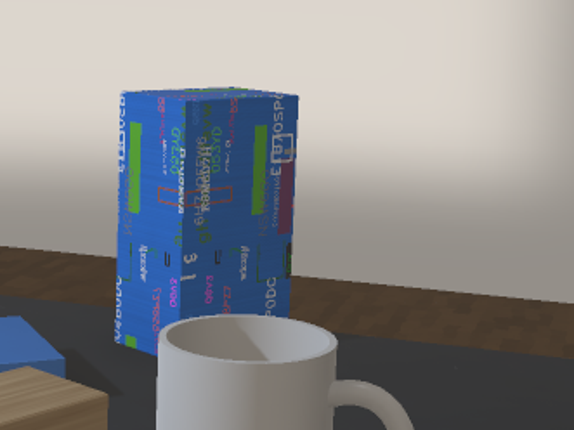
What's the camera depth reading for the box seen at (203, 207)? (Unit: cm)
=> 80.8 cm
What's the camera depth reading for the spot at (212, 295)? (Unit: cm)
=> 82.6 cm
What's the camera depth reading for the spot at (229, 170)? (Unit: cm)
=> 82.0 cm
What's the camera depth reading for the spot at (205, 240)? (Unit: cm)
=> 81.4 cm
What's the camera depth reading for the spot at (198, 416)? (Unit: cm)
=> 49.4 cm
What's the camera depth reading for the spot at (122, 420)? (Unit: cm)
=> 70.8 cm
